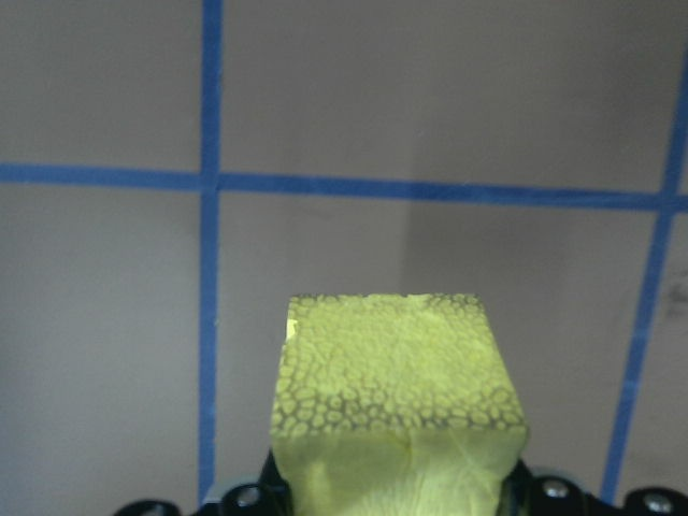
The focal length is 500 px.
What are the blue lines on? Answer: The blue lines are on a flat greyish surface.
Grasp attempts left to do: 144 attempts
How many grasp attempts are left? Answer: There are 144 grasp attempts left.
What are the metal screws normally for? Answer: Screws are normally used to fasten parts together.
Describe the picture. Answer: A yellow-green piece with a bumpy, cell-like texture sits between black parts with screws, above a greyish surface marked with a grid of blue lines.
Is the point @ (x=398, y=388) less than 18 centimetres away from where the picture was taken? (Y/N) Answer: Y
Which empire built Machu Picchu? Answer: The Inca Empire
